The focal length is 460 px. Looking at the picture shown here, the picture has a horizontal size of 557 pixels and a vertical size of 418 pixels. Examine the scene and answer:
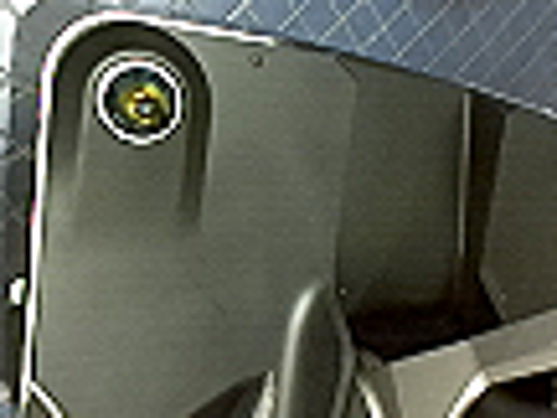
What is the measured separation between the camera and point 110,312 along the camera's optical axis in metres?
0.33

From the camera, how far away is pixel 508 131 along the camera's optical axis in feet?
1.52

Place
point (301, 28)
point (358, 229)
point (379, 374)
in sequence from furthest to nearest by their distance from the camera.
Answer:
point (301, 28) > point (358, 229) > point (379, 374)

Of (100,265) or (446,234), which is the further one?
(446,234)

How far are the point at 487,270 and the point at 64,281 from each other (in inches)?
16.02

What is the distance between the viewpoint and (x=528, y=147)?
480 millimetres

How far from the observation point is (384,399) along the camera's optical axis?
1.147 ft

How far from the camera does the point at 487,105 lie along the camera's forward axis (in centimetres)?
48.2

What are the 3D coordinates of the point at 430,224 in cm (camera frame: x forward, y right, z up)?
(47.9, 16.2, -1.6)

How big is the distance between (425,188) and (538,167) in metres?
0.14

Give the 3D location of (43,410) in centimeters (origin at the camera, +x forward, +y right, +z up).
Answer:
(32.2, -15.6, -13.5)

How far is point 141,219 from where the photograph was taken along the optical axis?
326mm

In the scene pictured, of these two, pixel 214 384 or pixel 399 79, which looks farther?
pixel 399 79

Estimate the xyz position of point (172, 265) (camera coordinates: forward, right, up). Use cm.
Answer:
(33.9, -7.5, -4.1)

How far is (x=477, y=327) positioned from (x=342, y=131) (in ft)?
0.91

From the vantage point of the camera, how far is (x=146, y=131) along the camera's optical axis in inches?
12.50

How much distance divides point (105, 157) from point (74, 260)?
7.0 centimetres

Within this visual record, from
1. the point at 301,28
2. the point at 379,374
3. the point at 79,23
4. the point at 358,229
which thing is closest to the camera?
the point at 79,23

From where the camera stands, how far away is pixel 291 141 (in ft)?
1.19

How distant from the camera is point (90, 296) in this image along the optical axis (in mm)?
319

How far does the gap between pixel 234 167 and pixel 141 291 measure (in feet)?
0.36

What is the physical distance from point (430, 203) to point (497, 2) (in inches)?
19.16

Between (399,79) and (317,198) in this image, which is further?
(399,79)
